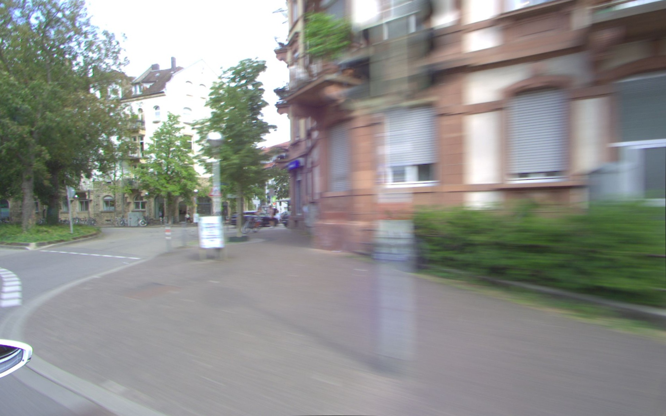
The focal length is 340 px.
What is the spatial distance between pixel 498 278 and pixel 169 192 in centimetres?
3821

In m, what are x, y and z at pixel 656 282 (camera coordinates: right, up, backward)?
(3.59, -0.73, -3.79)

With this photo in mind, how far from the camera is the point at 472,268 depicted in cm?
599

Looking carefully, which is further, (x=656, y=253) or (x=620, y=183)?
(x=620, y=183)

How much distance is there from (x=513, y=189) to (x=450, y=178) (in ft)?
4.62

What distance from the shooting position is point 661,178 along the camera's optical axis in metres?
6.85

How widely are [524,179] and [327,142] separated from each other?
223 inches

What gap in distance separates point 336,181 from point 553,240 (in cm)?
674

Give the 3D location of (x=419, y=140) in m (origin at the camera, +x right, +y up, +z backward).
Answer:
(2.25, 1.87, -8.92)

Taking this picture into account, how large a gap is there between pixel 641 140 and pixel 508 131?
248 centimetres

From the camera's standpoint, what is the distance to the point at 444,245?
22.0 feet

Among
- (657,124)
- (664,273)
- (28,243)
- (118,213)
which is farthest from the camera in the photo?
(118,213)

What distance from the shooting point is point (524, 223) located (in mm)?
5302

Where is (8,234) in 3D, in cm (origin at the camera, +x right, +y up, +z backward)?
(-1552, -92, -1627)

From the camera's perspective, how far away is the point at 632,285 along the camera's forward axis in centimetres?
382

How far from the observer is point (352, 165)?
9.69 metres

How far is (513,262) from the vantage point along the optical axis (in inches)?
204

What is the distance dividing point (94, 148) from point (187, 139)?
15.8m

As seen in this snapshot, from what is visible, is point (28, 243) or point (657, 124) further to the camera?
point (28, 243)

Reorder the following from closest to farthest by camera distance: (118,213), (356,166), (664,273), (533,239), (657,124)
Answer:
1. (664,273)
2. (533,239)
3. (657,124)
4. (356,166)
5. (118,213)

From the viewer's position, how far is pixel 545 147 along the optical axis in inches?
305

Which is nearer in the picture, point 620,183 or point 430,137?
point 620,183

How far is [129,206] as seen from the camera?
147 feet
